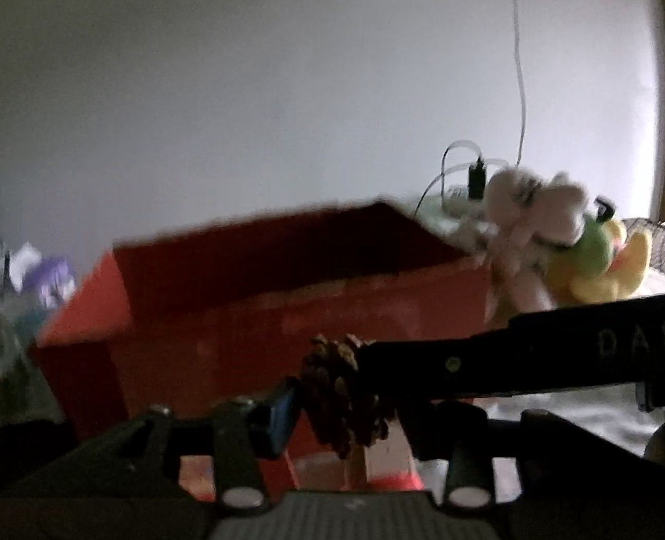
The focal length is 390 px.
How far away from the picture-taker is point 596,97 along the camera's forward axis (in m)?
0.881

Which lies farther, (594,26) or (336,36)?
(594,26)

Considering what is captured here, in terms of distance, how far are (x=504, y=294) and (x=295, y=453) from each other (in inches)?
10.34

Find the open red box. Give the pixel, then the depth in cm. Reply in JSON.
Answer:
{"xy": [293, 303], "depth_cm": 20.4}

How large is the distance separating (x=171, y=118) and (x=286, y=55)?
0.837ft

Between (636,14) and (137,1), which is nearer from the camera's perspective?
(137,1)

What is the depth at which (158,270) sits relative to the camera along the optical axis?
36.7 centimetres

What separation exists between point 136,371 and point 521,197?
0.368m

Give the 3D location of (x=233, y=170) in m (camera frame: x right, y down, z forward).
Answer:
(-0.199, -0.201, 0.748)

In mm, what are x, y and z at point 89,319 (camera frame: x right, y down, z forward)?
(-196, 37, 266)

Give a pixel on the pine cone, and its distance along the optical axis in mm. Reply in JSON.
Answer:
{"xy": [340, 397], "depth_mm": 125}

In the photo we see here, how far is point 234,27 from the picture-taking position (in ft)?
2.095

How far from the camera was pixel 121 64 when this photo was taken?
604mm

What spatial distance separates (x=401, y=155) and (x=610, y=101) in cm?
76.9

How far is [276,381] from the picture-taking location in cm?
21.8

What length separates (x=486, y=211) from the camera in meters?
0.390

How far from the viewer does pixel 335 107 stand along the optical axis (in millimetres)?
750

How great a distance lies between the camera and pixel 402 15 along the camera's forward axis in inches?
27.57

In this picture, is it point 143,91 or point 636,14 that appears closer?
point 143,91
